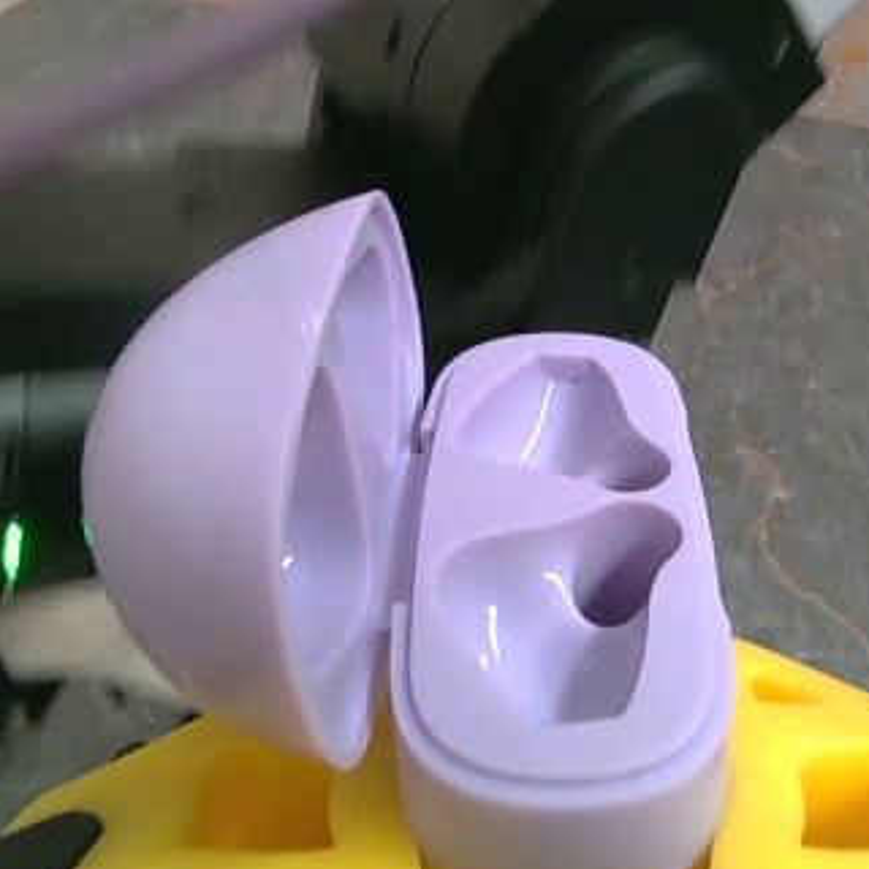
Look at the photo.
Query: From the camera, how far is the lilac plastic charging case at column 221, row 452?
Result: about 5.5 centimetres
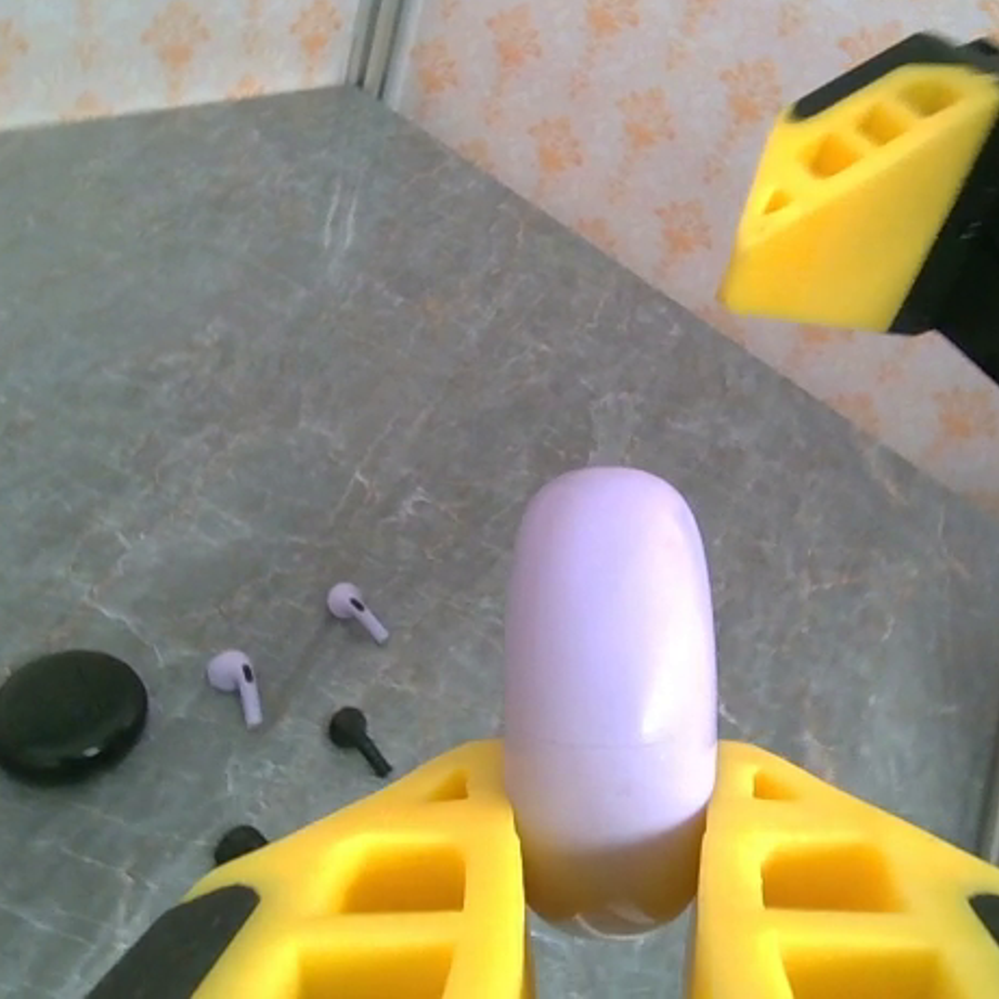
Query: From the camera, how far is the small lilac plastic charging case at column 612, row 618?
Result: about 7.5 centimetres
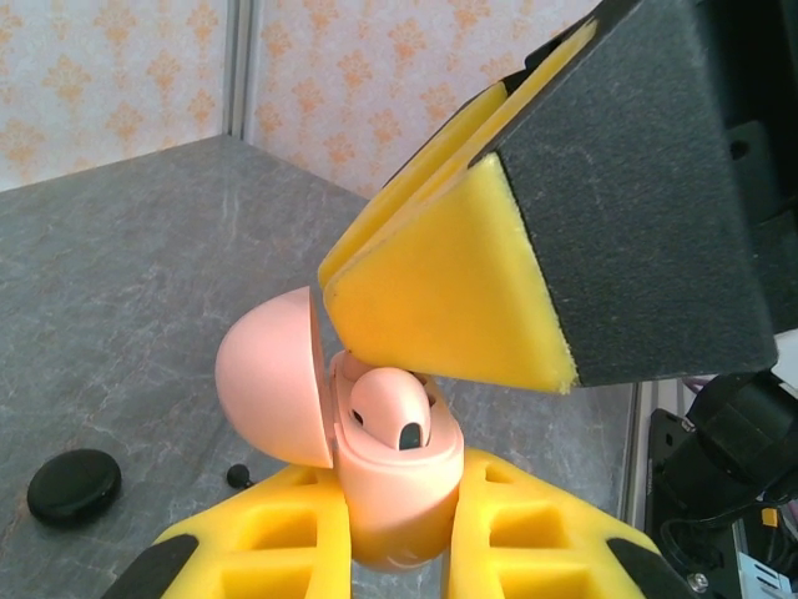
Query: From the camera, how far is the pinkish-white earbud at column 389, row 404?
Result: about 7.3 centimetres
